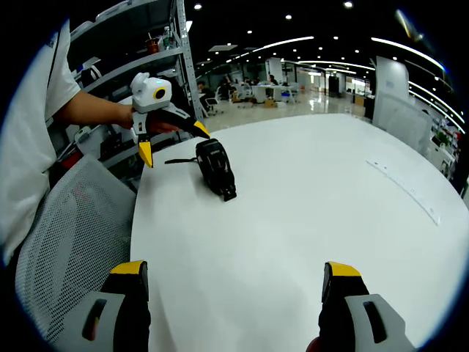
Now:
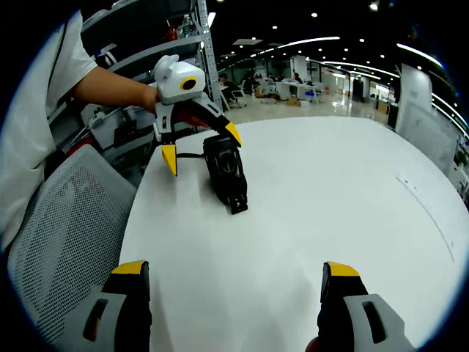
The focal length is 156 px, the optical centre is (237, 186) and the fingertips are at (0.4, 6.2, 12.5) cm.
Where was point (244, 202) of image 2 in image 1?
[233, 191]
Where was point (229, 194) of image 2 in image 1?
[220, 186]
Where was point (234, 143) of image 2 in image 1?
[220, 145]
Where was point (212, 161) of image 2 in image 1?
[205, 160]
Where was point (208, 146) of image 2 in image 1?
[200, 149]
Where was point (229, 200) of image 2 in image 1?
[221, 190]
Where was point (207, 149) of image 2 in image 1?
[200, 151]
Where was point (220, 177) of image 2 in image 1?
[213, 173]
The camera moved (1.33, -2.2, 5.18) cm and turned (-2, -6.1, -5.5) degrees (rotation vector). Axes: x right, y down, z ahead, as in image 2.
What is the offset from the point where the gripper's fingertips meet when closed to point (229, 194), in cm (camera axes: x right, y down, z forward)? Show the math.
Match in image 1: (220, 186)
Lens distortion: small
Without the rotation = (220, 186) rotated by (2, 6.1, 5.5) degrees = (237, 180)
Parallax in y = 180 - 194 = -14 px
Pixels from centre = 180 - 186 = -6 px
Depth = (focal length * move down - pixels from centre * move ahead) / parallax = (156 * (-2.2) - (-6) * 5.18) / (-14) = (-343.2 - (-31.08)) / (-14) = -312.12 / (-14) = 22.3 cm
Right of the camera = (x - centre x) * depth / focal length = (229 - 237) * 22.3 / 156 = -1.1 cm
Down from the camera = (y - centre y) * depth / focal length = (194 - 186) * 22.3 / 156 = 1.1 cm
From the fingertips = (right, down, depth) - fingertips = (-1.1, 1.1, 22.3) - (0.4, 6.2, 12.5) = (-1.5, -5.1, 9.8) cm
Between the fingers? no
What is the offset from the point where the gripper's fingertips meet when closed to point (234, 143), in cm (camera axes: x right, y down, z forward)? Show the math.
Match in image 1: (220, 145)
Lens distortion: small
Without the rotation = (220, 145) rotated by (2, 6.1, 5.5) degrees = (241, 139)
Parallax in x = 241 - 234 = 7 px, too small to triangulate
Estimated depth ≈ 22.4 cm
Right of the camera = (x - centre x) * depth / focal length = (234 - 237) * 22.4 / 156 = -0.4 cm
Down from the camera = (y - centre y) * depth / focal length = (143 - 186) * 22.4 / 156 = -6.2 cm
From the fingertips = (right, down, depth) - fingertips = (-0.4, -6.2, 22.4) - (0.4, 6.2, 12.5) = (-0.8, -12.4, 9.9) cm
Between the fingers? no
